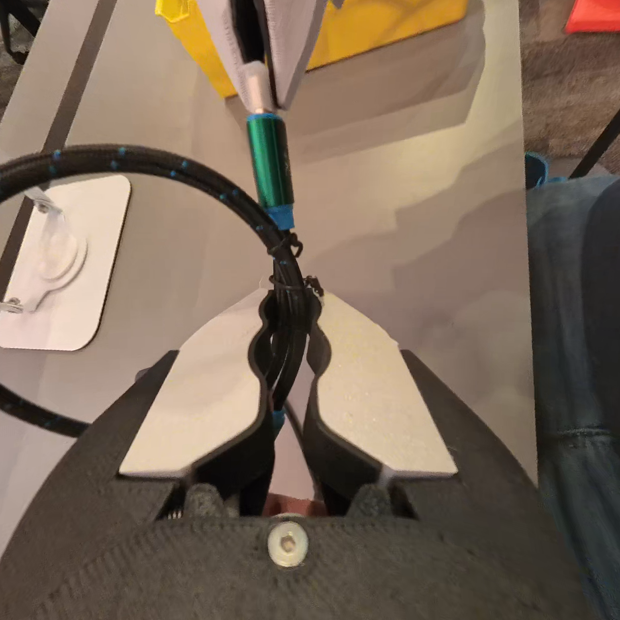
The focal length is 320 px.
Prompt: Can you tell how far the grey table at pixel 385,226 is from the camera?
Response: 29.3 cm

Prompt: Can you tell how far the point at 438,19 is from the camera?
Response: 32.9 cm

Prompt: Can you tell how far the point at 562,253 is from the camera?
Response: 28.6 cm

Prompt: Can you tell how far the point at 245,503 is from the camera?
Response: 24.0 cm

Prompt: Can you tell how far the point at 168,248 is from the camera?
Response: 35.2 cm

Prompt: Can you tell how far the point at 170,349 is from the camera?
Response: 31.2 cm

